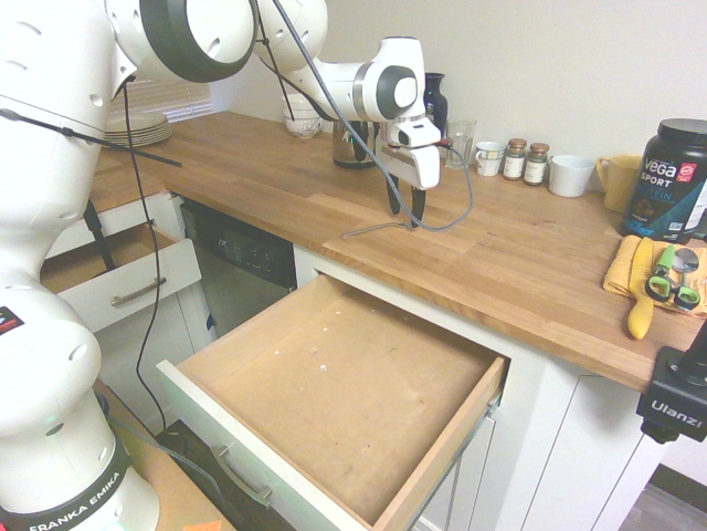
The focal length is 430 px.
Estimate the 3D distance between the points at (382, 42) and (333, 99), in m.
0.131
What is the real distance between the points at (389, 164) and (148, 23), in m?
0.593
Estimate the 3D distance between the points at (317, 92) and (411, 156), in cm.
20.6
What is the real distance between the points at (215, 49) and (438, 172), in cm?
50.3
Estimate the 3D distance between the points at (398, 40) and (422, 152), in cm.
18.8
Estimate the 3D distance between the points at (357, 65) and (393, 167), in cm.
22.2
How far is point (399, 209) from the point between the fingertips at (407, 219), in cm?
4.1
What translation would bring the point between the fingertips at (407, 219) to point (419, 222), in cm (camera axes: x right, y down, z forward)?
2.0, 1.1, -4.3
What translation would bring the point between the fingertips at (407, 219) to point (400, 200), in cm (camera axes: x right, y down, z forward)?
-1.2, -4.4, 2.1
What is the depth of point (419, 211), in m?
0.862
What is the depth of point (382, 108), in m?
0.693
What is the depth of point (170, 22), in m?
0.337
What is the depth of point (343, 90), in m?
0.712
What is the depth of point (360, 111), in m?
0.715
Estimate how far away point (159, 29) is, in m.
0.343
